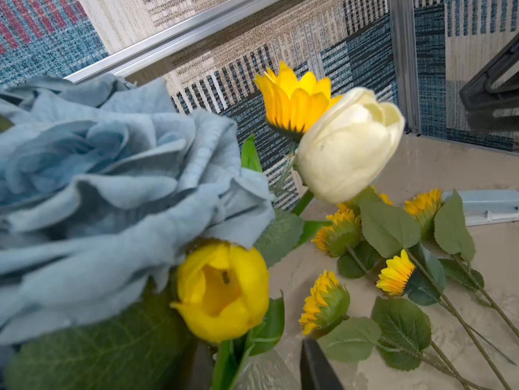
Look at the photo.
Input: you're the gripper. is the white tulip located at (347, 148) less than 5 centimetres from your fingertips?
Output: no
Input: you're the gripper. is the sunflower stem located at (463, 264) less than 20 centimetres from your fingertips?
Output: no
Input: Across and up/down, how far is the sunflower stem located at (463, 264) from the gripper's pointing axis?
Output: right by 27.7 centimetres and down by 17.1 centimetres
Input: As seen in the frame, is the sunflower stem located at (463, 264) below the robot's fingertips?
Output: no
